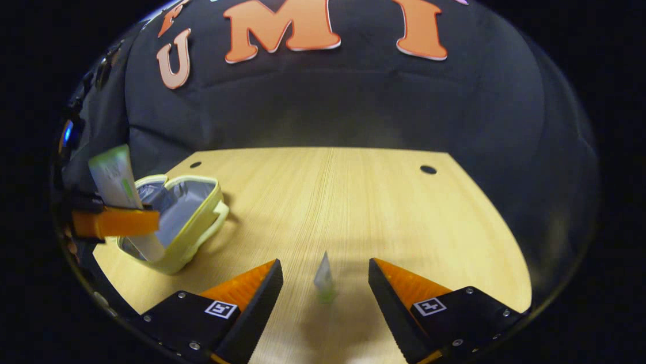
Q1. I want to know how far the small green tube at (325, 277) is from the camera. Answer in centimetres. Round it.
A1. Maybe 25 cm.

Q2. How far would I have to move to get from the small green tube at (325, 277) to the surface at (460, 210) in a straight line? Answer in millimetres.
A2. Just about 343 mm.

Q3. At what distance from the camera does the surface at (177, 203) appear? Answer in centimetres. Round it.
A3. Around 41 cm.

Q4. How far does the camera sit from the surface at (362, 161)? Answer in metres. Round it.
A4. About 0.56 m.

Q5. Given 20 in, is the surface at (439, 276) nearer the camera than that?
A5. yes

